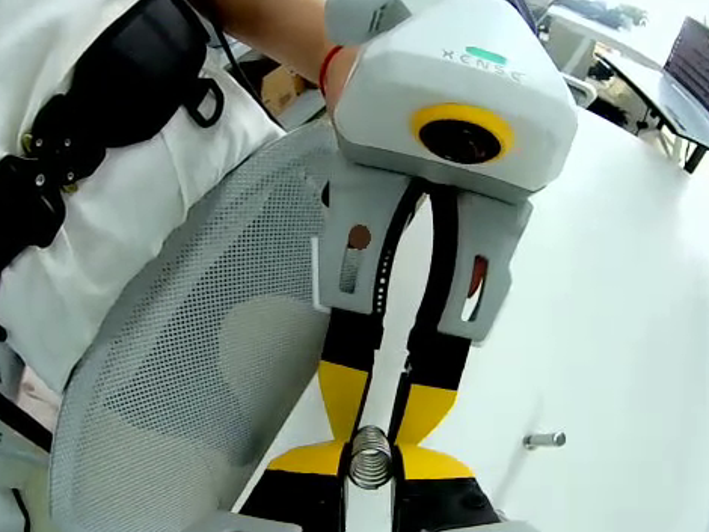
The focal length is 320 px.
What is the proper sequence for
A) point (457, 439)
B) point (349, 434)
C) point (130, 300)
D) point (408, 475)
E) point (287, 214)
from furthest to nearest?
point (287, 214), point (457, 439), point (130, 300), point (349, 434), point (408, 475)

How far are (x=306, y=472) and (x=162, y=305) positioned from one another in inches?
7.94

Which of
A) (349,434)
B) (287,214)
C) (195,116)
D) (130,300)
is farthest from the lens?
(287,214)

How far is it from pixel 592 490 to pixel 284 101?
6.150 ft

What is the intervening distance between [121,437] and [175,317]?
0.374ft

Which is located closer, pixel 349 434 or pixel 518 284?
pixel 349 434

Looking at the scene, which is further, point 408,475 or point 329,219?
point 329,219

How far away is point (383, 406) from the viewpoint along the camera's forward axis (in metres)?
0.262

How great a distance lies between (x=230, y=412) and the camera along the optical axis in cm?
26.3

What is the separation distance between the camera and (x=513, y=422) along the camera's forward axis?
0.237 meters

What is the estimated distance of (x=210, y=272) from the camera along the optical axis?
24.7cm

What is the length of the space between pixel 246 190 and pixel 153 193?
97 millimetres

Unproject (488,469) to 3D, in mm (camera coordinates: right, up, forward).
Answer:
(116, -175, 219)

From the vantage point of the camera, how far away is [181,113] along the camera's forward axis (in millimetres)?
165

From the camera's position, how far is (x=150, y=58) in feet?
0.406

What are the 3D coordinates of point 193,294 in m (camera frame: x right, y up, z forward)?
(-0.132, -0.021, 0.239)

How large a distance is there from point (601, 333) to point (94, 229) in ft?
1.423

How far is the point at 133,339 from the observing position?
200 millimetres

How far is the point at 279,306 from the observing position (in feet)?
0.974

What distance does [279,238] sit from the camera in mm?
286

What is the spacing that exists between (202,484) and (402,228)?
28.7 cm

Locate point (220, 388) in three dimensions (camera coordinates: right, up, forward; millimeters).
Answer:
(-123, -109, 258)

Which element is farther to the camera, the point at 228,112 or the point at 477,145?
the point at 228,112
